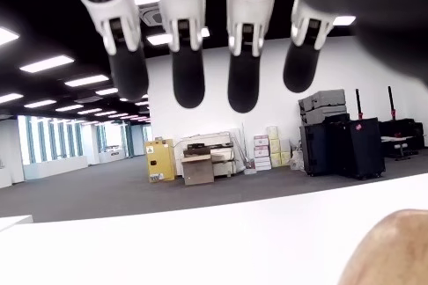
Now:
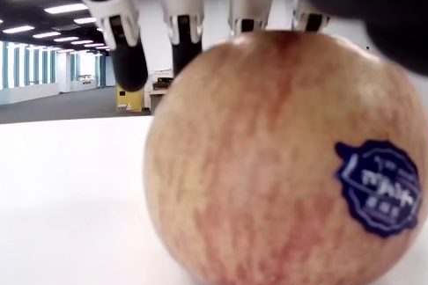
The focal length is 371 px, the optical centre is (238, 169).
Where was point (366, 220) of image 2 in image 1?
out of view
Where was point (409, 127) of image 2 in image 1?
out of view
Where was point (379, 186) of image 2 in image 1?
out of view
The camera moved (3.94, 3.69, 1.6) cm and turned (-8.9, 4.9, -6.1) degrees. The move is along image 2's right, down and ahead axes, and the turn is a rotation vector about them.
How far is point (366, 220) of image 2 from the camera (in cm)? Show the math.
In image 1: out of view, so can't triangulate
Estimated depth ≈ 6.4 cm
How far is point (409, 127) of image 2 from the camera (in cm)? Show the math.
In image 1: out of view, so can't triangulate
Estimated depth ≈ 6.9 cm
